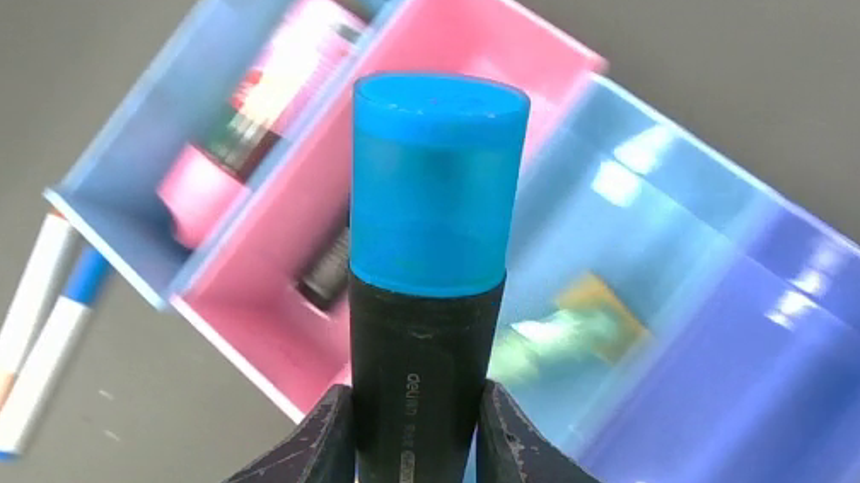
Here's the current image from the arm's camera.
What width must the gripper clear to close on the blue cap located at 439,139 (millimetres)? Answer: 26 millimetres
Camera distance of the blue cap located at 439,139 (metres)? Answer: 0.10 metres
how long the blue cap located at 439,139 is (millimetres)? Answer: 36 millimetres
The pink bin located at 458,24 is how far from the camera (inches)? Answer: 11 inches
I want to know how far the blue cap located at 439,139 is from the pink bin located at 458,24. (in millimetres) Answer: 208 millimetres
